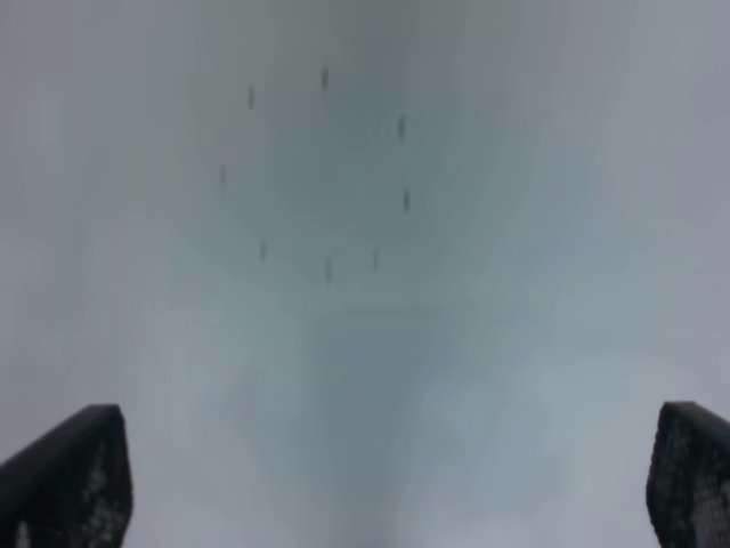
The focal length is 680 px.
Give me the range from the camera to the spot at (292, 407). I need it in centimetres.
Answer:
About 30.8 cm from the camera.
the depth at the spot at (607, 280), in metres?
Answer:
Maybe 0.284 m.
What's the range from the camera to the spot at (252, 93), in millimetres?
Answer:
275 mm or so.
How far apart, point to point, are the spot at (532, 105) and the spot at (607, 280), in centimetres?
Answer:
7.8 cm
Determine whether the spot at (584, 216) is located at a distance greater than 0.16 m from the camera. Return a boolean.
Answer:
True
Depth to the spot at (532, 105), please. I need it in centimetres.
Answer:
Estimated at 26.9 cm.
